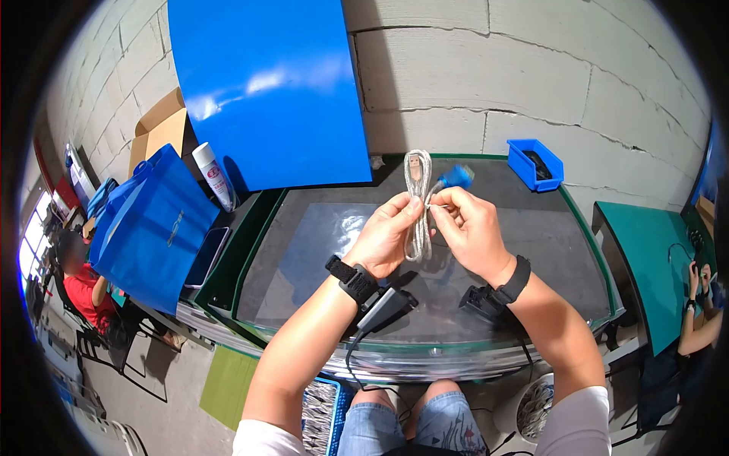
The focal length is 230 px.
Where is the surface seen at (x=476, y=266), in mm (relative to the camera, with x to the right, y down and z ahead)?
(114, 41, 249)

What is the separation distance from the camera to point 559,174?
41.8 centimetres

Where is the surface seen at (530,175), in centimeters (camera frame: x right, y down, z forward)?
(34.5, -12.4, 43.6)

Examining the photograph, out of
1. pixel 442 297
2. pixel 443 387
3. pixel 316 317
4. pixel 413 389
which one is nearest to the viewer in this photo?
pixel 316 317

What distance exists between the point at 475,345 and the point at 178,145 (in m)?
0.807

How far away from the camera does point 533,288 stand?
229 mm

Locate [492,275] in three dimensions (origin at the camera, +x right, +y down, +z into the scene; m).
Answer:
(0.134, 0.052, 0.244)

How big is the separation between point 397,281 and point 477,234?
158mm

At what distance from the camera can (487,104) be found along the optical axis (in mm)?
460

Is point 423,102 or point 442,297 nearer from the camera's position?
point 442,297

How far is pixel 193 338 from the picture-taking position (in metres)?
1.161

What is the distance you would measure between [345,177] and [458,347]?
39.1 centimetres

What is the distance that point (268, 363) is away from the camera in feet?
0.770

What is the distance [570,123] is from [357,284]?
67.4 cm

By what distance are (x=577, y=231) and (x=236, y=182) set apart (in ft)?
2.754

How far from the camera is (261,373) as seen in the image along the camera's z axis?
0.759 ft

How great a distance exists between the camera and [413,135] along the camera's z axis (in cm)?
55.8

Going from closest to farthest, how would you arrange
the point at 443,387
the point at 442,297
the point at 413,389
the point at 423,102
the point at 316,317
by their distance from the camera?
1. the point at 316,317
2. the point at 442,297
3. the point at 423,102
4. the point at 443,387
5. the point at 413,389

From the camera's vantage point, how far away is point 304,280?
373 millimetres

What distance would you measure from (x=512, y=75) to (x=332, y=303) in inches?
23.49

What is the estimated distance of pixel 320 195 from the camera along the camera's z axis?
531 mm

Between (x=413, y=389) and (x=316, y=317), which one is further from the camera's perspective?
(x=413, y=389)

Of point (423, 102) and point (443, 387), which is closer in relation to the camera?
point (423, 102)
